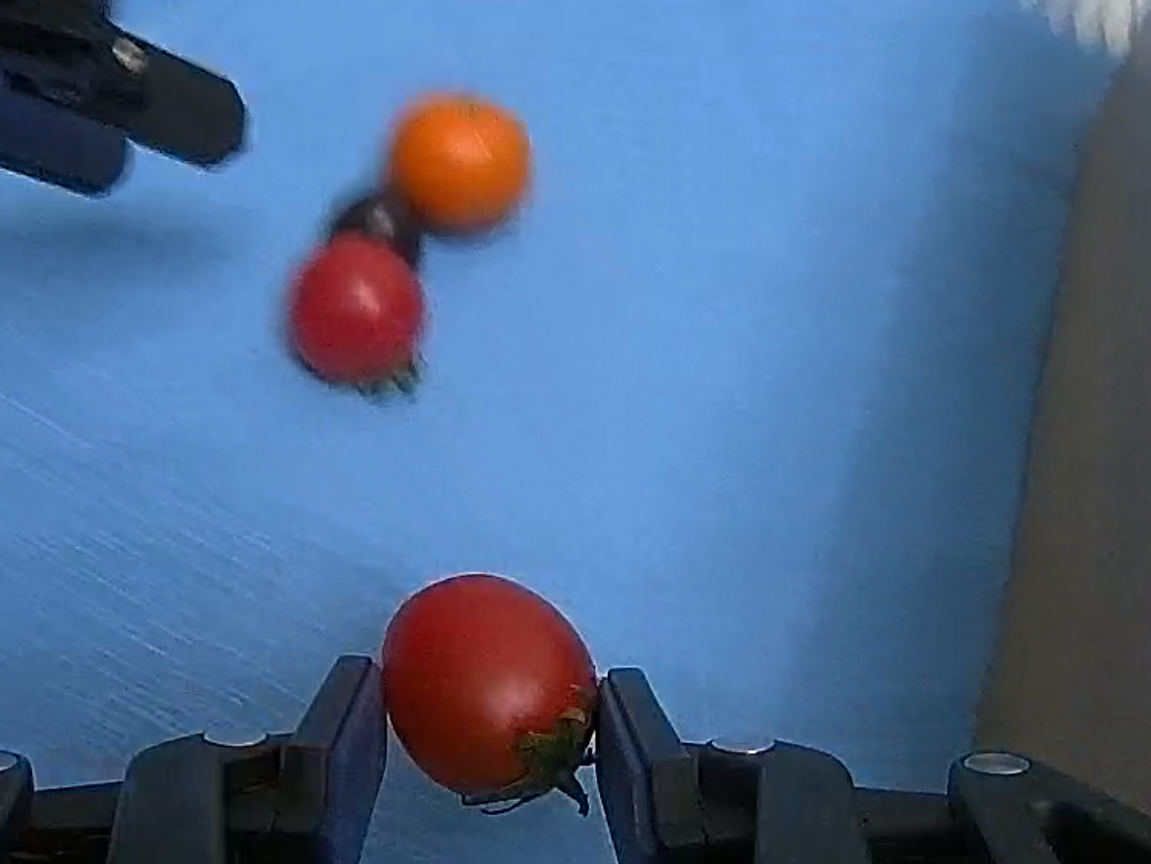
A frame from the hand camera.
[request] Would the orange fruit at pixel <456, 157> make it through a 6 centimeters-wide passage? Format: JSON
[reply] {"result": true}
[request] What's the camera's distance to the orange fruit at pixel <456, 157>? Use centimeters. Format: JSON
[reply] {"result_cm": 28.0}
[request] What is the distance between the camera and the dark round fruit at pixel <379, 212>? Use centimeters. Format: JSON
[reply] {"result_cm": 27.6}
